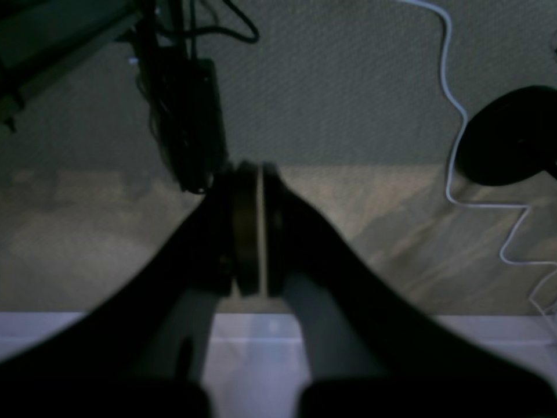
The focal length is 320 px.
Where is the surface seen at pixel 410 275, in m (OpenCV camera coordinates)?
(0.369, 0.187, 0.920)

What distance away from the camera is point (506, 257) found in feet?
2.961

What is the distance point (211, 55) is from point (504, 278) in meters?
0.998

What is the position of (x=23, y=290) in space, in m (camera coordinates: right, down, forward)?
(-0.746, 0.239, 0.877)

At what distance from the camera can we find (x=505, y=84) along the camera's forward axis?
0.589 meters

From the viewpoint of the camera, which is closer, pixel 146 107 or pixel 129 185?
pixel 146 107

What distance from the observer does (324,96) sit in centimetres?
58.0

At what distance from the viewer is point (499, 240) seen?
0.859 m

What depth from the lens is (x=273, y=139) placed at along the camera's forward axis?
24.66 inches

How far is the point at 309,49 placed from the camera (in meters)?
0.526

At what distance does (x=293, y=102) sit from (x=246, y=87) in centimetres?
9.0

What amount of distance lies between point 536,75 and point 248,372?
967 millimetres

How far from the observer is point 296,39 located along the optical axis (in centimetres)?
51.5

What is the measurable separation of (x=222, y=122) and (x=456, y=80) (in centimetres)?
42.2

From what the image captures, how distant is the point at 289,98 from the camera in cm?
57.8

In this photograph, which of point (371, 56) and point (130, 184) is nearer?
point (371, 56)

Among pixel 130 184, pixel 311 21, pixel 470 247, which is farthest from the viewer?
pixel 470 247
